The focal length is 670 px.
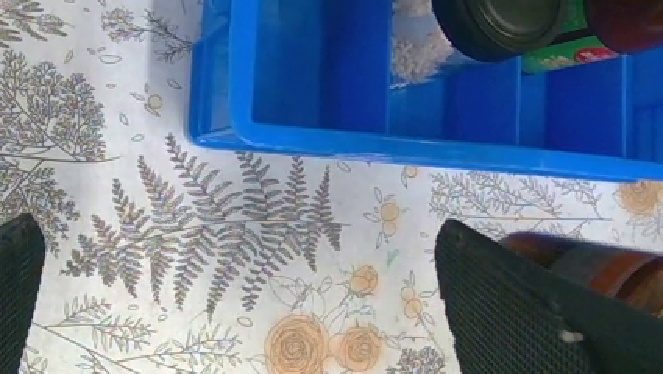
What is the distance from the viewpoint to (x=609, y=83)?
0.425 m

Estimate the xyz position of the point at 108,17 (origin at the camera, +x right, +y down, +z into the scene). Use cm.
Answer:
(-11.7, -8.8, 33.4)

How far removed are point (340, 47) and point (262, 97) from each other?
0.171 ft

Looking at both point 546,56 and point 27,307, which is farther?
point 546,56

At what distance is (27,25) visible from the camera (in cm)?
31.5

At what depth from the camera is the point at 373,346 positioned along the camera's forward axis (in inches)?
16.10

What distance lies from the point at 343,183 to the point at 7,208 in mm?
187

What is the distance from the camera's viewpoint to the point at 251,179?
1.221 feet

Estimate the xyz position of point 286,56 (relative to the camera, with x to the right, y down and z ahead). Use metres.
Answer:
(-0.027, -0.074, 0.378)

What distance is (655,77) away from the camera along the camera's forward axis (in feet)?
1.614

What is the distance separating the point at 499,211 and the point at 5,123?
0.306 meters

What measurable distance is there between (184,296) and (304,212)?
3.28 inches

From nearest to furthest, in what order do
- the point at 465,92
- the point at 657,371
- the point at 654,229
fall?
the point at 657,371 → the point at 465,92 → the point at 654,229

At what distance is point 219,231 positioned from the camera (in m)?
0.363

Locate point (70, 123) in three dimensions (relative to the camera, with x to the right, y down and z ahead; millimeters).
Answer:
(-132, -32, 325)

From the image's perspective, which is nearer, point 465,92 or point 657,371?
point 657,371

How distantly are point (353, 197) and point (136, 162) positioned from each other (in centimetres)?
13.0

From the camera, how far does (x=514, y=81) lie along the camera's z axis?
0.380m

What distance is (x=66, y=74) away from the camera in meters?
0.324

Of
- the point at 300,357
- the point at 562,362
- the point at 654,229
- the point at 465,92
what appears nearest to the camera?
the point at 562,362

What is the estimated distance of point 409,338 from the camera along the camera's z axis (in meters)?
0.421

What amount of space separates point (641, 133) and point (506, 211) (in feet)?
0.412

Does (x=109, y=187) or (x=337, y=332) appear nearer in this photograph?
(x=109, y=187)
